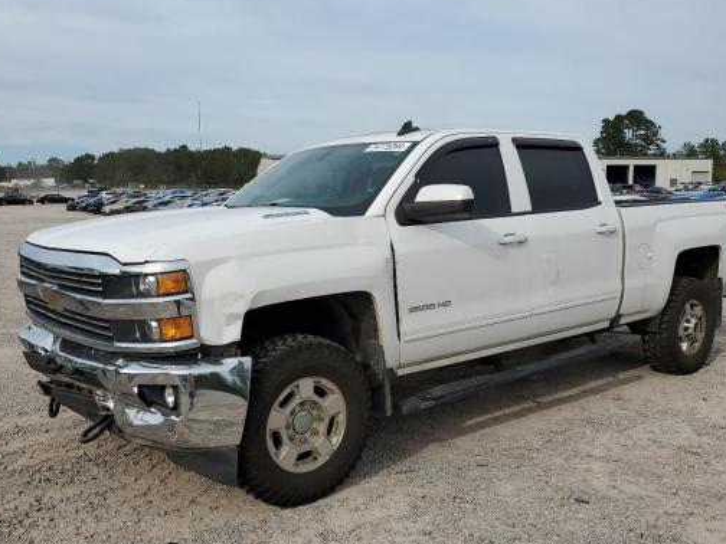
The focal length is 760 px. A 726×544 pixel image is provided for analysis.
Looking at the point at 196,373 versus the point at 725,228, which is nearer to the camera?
the point at 196,373

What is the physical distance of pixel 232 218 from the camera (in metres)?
4.05

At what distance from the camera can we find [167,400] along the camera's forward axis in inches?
136

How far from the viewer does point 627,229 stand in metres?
5.56

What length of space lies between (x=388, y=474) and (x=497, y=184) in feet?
6.36

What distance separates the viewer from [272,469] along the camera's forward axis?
3.73 m

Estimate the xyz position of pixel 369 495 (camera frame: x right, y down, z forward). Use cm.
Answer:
(3, 121, 403)

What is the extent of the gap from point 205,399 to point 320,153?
2291 mm

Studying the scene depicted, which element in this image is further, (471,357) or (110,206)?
(110,206)

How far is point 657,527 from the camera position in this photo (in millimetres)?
3601

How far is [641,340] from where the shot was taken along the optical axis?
678 centimetres

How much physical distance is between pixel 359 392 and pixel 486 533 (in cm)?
96

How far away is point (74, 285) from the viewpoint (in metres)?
3.71

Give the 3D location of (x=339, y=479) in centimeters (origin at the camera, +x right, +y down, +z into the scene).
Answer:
(-13, 111, 401)

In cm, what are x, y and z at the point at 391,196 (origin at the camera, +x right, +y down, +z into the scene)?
(16, -42, 426)

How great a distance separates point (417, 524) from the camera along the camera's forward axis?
3678 mm

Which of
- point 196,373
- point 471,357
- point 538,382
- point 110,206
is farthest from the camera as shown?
point 110,206

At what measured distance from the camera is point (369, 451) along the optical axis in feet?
15.5

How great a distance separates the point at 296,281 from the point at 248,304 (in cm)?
28

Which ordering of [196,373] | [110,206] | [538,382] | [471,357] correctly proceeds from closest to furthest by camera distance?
[196,373]
[471,357]
[538,382]
[110,206]

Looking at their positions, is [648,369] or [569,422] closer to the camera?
[569,422]

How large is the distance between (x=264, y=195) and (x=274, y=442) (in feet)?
6.03

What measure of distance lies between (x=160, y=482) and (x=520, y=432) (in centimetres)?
233
